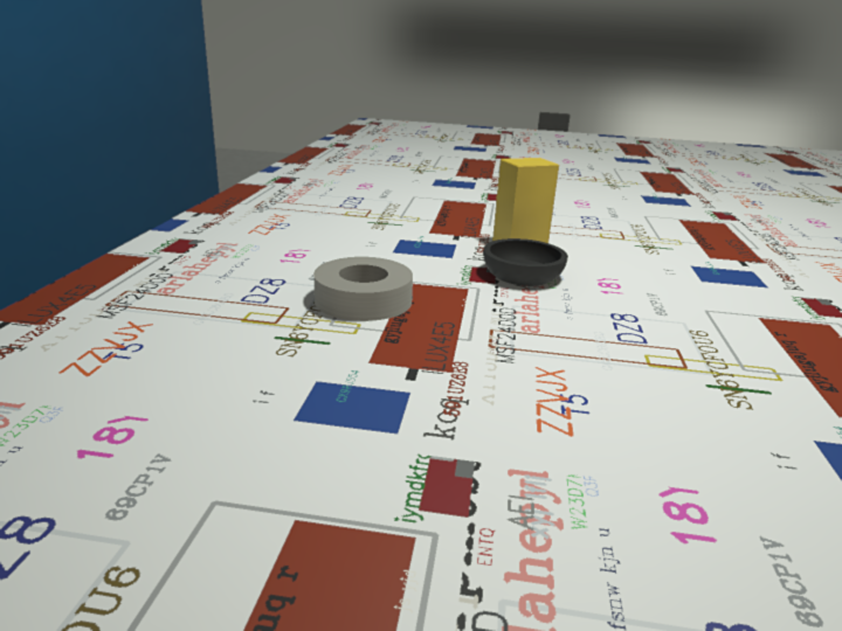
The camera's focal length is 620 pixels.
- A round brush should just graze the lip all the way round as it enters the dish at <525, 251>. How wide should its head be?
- 53 millimetres
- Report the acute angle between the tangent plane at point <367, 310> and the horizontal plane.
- 90 degrees
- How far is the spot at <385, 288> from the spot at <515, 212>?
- 162 millimetres
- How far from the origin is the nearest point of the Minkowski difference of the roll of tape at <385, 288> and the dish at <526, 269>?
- 65 millimetres
